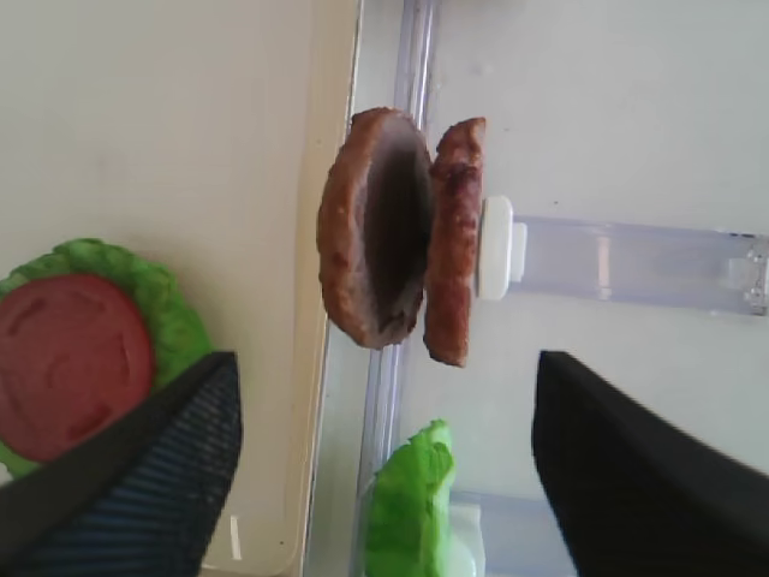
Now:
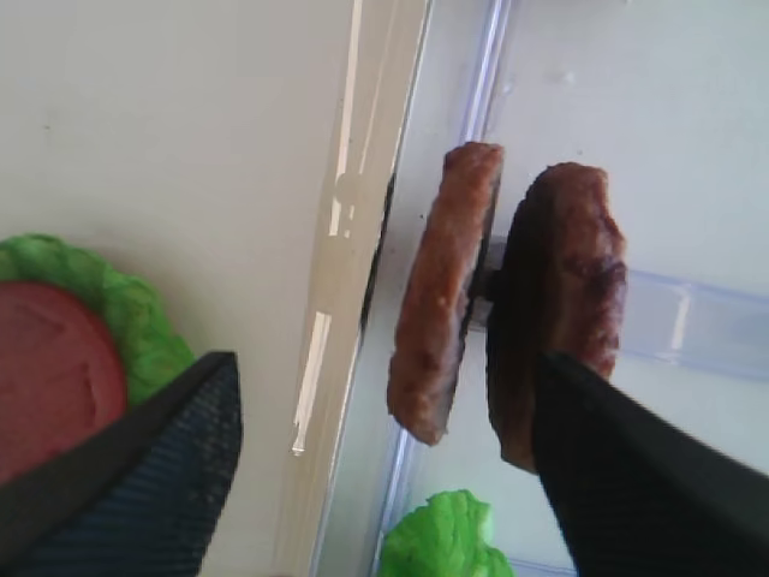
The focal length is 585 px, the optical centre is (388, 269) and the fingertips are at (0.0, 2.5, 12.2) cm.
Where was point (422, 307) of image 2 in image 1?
[330, 218]
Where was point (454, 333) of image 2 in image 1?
[356, 235]
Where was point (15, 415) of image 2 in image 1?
[70, 378]
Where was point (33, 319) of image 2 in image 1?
[82, 302]
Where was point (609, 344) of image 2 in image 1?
[467, 226]
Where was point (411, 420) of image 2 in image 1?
[340, 316]
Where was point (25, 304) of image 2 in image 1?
[76, 291]
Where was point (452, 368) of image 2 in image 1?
[359, 266]
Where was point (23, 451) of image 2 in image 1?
[78, 405]
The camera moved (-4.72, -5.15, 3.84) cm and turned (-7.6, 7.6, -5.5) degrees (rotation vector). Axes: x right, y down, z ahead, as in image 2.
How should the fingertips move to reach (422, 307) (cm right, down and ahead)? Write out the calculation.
Same point in image 1: (330, 218)
Lens distortion: small
Without the rotation = (330, 218) rotated by (7.6, -7.6, 5.5) degrees = (257, 127)
Disparity in y = 127 - 307 = -180 px
Pixels from centre = 127 - 269 = -142 px
Depth = (focal length * move down - pixels from centre * move ahead) / disparity = (585 * (-5.15) - (-142) * 3.84) / (-180) = (-3012.75 - (-545.28)) / (-180) = -2467.47 / (-180) = 13.7 cm
Right of the camera = (x - centre x) * depth / focal length = (422 - 388) * 13.7 / 585 = 0.8 cm
Down from the camera = (y - centre y) * depth / focal length = (307 - 269) * 13.7 / 585 = 0.9 cm
Offset = (right, down, depth) - fingertips = (0.8, 0.9, 13.7) - (0.0, 2.5, 12.2) = (0.8, -1.6, 1.5) cm
Between the fingers? no
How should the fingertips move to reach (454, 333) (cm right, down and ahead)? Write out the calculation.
Same point in image 1: (356, 235)
Lens distortion: small
Without the rotation = (356, 235) rotated by (7.6, -7.6, 5.5) degrees = (283, 148)
Disparity in y = 148 - 333 = -185 px
Pixels from centre = 148 - 269 = -121 px
Depth = (focal length * move down - pixels from centre * move ahead) / disparity = (585 * (-5.15) - (-121) * 3.84) / (-185) = (-3012.75 - (-464.64)) / (-185) = -2548.11 / (-185) = 13.8 cm
Right of the camera = (x - centre x) * depth / focal length = (454 - 388) * 13.8 / 585 = 1.6 cm
Down from the camera = (y - centre y) * depth / focal length = (333 - 269) * 13.8 / 585 = 1.5 cm
Offset = (right, down, depth) - fingertips = (1.6, 1.5, 13.8) - (0.0, 2.5, 12.2) = (1.6, -1.0, 1.6) cm
Between the fingers? no
